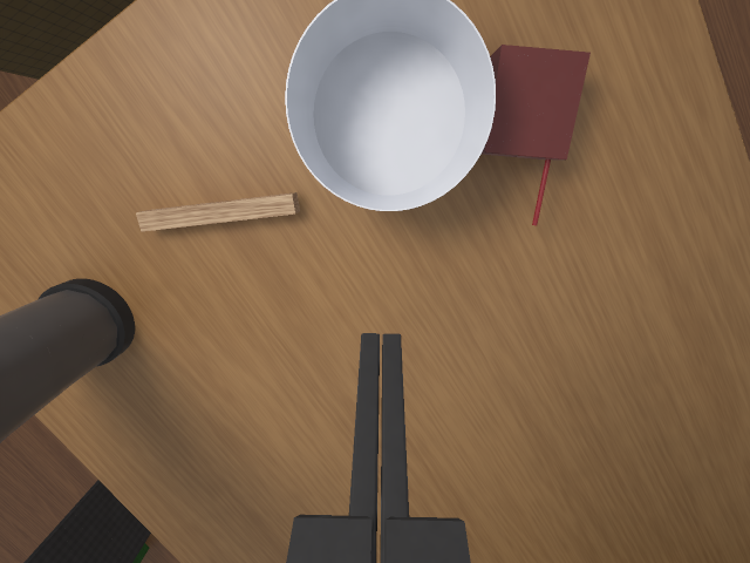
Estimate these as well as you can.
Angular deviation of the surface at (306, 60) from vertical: 1°
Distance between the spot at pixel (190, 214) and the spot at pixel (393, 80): 8in
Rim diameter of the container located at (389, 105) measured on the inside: 5in
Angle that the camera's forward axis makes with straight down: 18°
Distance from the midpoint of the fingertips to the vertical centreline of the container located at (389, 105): 4in
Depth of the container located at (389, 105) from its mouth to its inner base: 3in
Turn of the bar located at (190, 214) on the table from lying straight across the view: 7°
